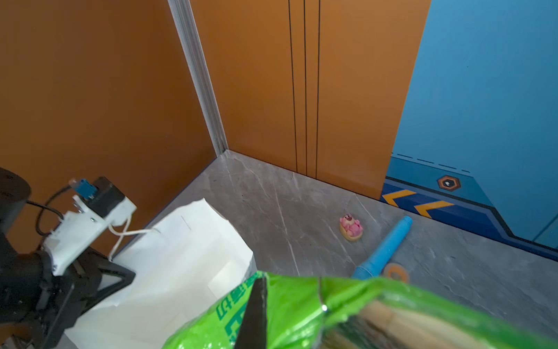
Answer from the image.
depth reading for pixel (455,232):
624 mm.
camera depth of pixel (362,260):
595 mm.
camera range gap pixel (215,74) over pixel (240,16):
169 mm.
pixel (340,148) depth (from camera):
687 mm.
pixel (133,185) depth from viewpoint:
685 mm.
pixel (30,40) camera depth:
410 mm.
